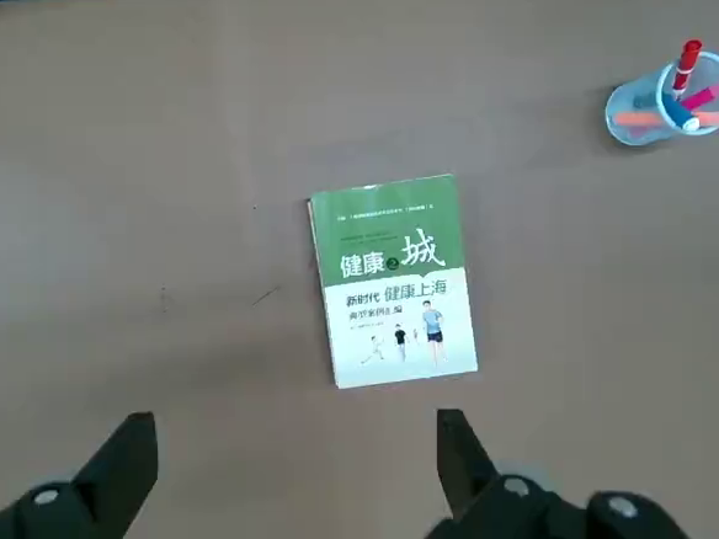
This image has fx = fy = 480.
Could you estimate how far the book at 387,238 is from the fingertips of the gripper (centimetres)? Number only. -> 43.1
